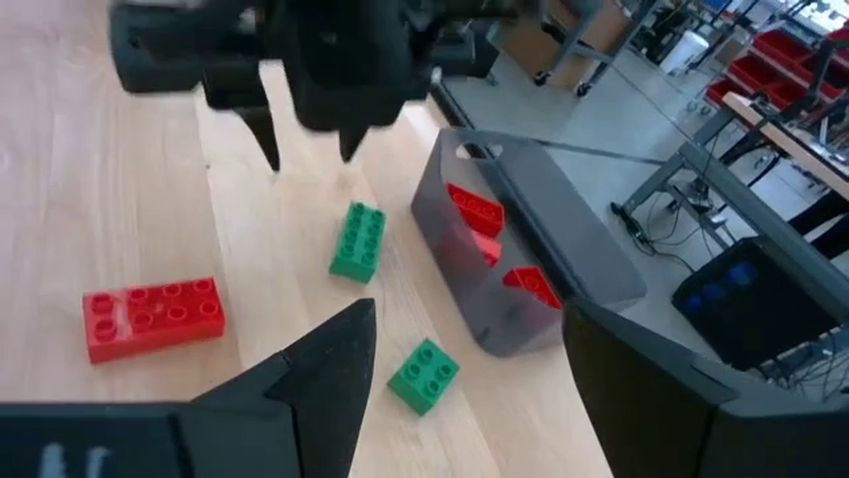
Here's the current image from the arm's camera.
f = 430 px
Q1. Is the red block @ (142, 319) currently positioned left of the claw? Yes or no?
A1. yes

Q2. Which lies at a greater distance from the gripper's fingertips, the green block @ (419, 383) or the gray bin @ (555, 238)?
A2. the gray bin

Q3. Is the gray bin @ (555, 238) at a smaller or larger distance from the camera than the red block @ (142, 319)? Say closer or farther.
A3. farther

